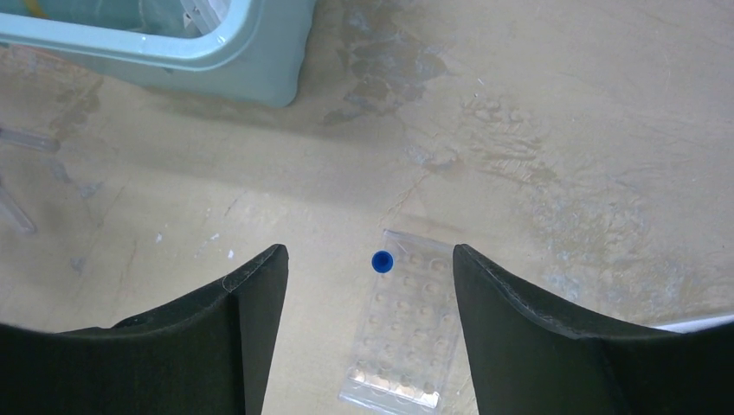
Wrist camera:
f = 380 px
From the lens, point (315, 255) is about 12.7in away.
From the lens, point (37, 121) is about 14.3in away.
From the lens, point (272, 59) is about 10.1in away.
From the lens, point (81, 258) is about 13.7in away.
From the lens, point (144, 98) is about 13.8in away.
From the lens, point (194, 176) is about 13.4in away.
